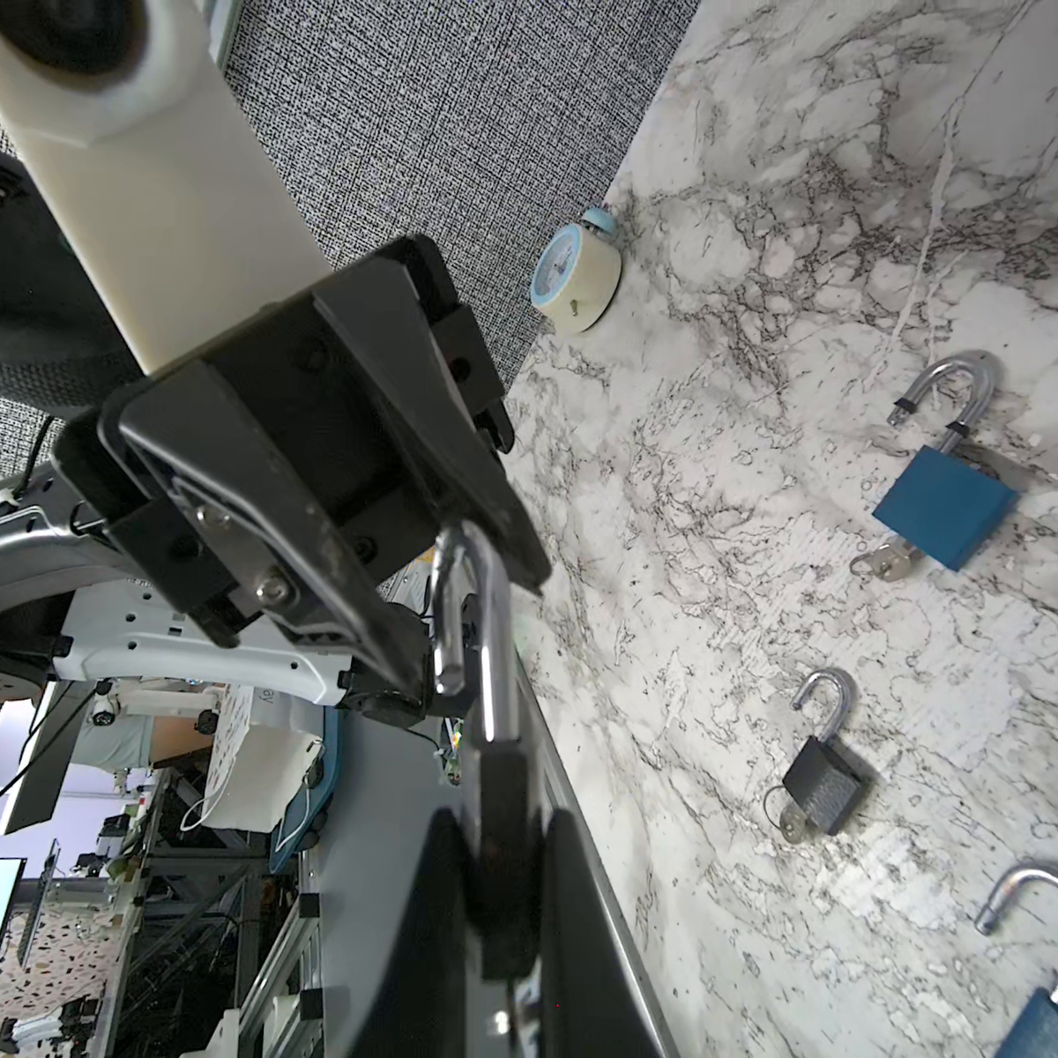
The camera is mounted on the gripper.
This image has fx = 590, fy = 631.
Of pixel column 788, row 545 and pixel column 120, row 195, pixel column 788, row 545 is lower.
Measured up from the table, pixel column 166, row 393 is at three hundred eight millimetres.
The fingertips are two hundred forty-three millimetres off the table.
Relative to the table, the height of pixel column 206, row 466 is two hundred ninety-eight millimetres.
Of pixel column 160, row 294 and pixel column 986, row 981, pixel column 160, row 294 is higher.
